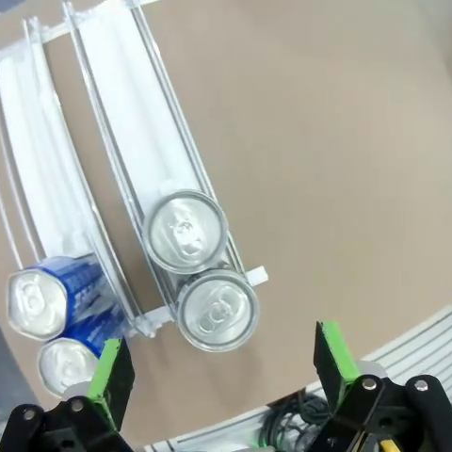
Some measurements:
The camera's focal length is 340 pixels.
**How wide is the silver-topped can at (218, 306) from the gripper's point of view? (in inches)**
2.1 in

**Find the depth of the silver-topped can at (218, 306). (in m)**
0.216 m

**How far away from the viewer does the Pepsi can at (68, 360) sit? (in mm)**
214 mm

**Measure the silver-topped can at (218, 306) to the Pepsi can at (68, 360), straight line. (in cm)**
11.3 cm

